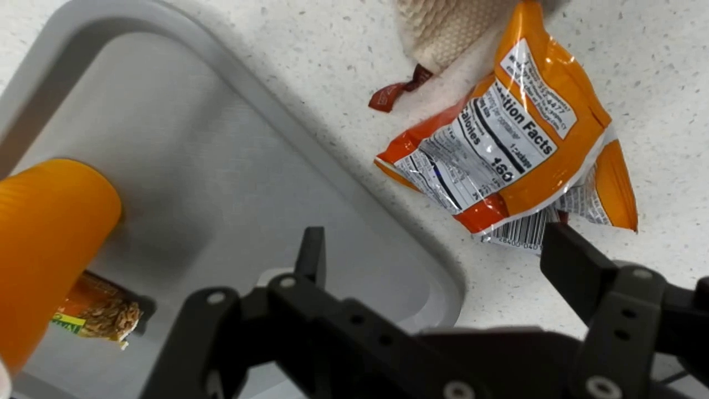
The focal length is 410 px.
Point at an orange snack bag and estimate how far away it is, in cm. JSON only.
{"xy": [498, 154], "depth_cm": 16.9}
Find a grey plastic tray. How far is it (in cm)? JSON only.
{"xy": [131, 97], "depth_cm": 22.9}
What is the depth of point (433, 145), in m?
0.20
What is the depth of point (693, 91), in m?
0.21
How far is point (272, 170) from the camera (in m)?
0.25
